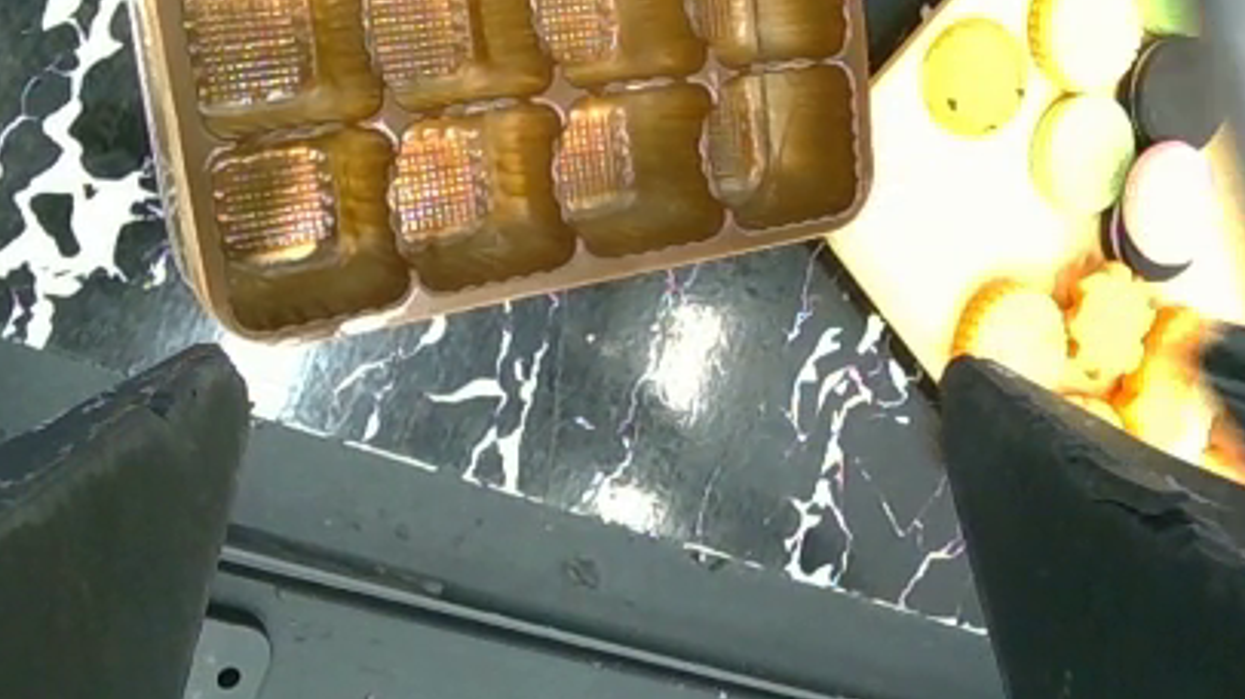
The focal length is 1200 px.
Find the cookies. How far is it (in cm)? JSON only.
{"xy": [1071, 111], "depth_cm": 42.6}
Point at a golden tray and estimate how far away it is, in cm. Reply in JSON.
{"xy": [292, 206], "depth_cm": 30.9}
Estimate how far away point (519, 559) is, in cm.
38.3
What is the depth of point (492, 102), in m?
0.324
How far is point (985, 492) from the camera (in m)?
0.136
